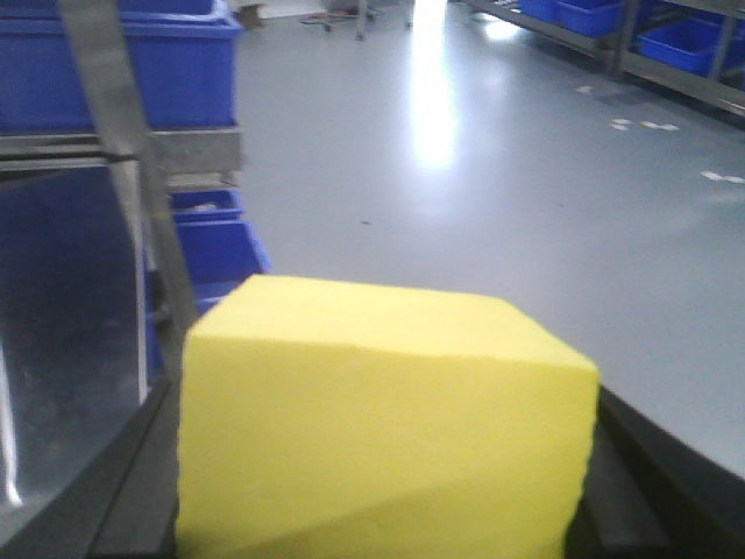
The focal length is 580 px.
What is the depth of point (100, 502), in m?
0.07
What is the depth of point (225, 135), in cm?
91.7
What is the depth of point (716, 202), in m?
1.95
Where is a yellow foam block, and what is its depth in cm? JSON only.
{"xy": [385, 397], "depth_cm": 7.7}
